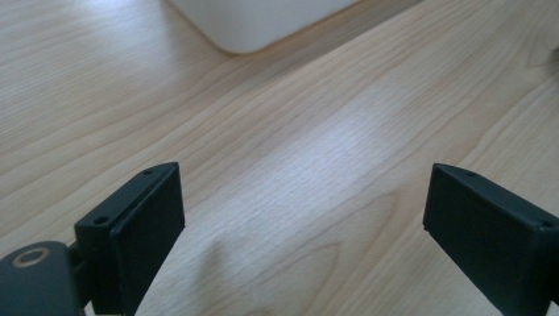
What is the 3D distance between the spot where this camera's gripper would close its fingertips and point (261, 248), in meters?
0.038

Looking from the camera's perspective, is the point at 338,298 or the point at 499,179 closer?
the point at 338,298

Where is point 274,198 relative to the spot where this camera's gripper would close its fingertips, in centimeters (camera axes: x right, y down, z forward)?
(-1.2, 1.2, 2.5)

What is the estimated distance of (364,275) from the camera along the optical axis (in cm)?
12.0

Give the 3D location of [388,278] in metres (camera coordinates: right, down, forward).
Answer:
(0.045, 0.050, 0.119)

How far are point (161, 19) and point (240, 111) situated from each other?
0.366 feet

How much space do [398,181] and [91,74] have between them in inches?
7.70

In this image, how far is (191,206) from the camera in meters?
0.136

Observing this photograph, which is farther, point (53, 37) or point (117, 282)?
point (53, 37)

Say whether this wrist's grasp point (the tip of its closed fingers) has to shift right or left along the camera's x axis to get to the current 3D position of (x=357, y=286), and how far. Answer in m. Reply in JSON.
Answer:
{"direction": "right", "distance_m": 0.023}

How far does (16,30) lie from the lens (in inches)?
8.05

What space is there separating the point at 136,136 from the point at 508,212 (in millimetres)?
162

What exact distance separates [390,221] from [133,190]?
0.356 feet

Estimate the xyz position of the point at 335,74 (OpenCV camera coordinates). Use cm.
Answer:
(3.6, -5.4, 18.3)

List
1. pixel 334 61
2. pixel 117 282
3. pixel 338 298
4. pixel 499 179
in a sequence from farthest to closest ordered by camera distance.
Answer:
1. pixel 334 61
2. pixel 499 179
3. pixel 338 298
4. pixel 117 282

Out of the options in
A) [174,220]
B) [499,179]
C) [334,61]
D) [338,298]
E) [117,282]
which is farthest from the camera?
[334,61]

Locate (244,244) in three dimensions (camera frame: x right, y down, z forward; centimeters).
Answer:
(-1.6, 3.8, 12.7)

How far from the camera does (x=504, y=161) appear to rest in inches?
5.88

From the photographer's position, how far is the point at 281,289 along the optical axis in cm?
11.7

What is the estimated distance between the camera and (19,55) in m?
0.190

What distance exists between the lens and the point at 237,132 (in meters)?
0.158

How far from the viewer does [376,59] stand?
0.190 m

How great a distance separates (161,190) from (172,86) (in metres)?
0.116

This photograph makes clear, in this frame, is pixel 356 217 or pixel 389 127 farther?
pixel 389 127

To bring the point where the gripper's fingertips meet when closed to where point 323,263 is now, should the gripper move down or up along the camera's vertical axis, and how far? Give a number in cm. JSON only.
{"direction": "down", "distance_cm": 3.8}

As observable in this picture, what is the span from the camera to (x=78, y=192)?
0.139 meters

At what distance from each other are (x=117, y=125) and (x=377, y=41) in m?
0.177
